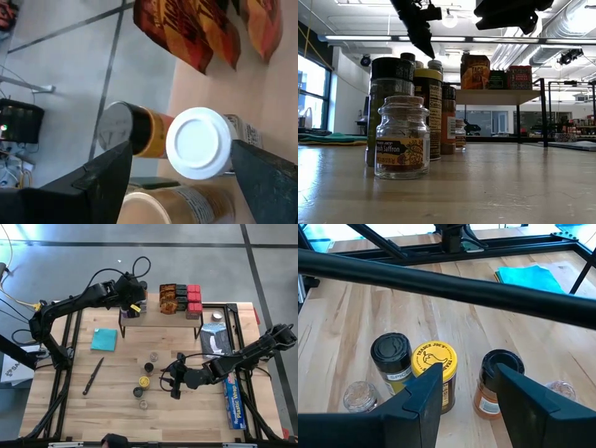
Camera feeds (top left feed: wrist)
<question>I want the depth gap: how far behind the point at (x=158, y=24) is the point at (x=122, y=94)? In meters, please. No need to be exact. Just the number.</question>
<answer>1.6</answer>
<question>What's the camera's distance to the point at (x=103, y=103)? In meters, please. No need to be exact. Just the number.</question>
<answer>1.9</answer>
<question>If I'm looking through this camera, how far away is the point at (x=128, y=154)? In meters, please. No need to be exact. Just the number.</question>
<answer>0.1</answer>
